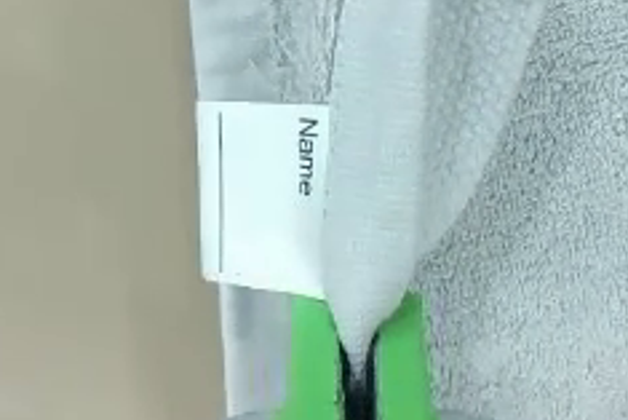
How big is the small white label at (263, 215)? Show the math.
Physical size ≈ 2.7 cm
Edge pixels: (263, 105), (263, 287)
Apparent size = 287 - 105 = 182 px
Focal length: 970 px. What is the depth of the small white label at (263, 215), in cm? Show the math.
Depth = focal length · physical size / apparent size = 970 · 2.7 / 182 = 14.4 cm
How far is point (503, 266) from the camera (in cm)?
18.2
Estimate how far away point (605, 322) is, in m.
0.180
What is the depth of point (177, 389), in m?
0.230
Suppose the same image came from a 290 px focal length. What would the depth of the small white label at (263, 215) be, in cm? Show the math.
Depth = focal length · physical size / apparent size = 290 · 2.7 / 182 = 4.3 cm
